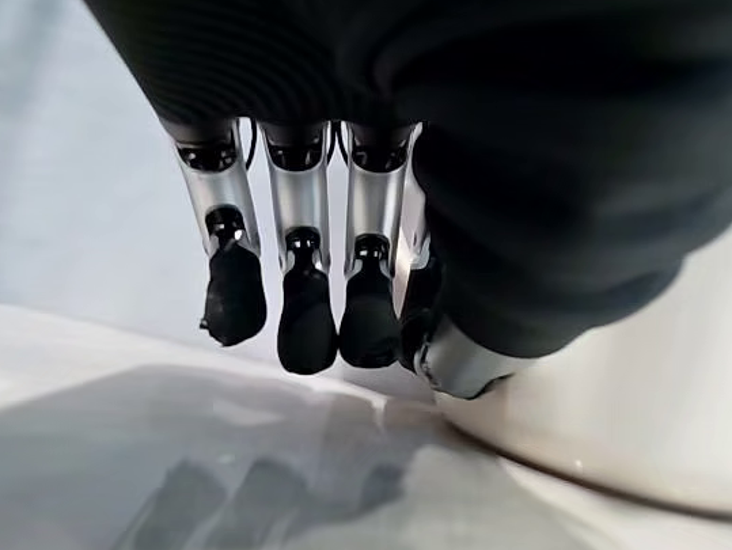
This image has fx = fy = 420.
Q: What's the range from the camera to the point at (243,451)?
A: 0.107 meters
Q: Checking: how far is the point at (192,68) from my camera right now?
A: 0.073 meters
Q: What depth does the camera see the point at (401,475) at?
A: 0.106 meters
Q: quick q: the point at (704,264) under 0.28 meters from the cam? (yes/no)
A: Yes
Q: Could you estimate how far the point at (303,102) is from the camera?
A: 0.082 meters
Q: Work out how far the point at (478,234) is from the camera's viewpoint.
A: 0.068 meters
Q: Quick one: depth of the point at (561,298)?
A: 0.069 meters
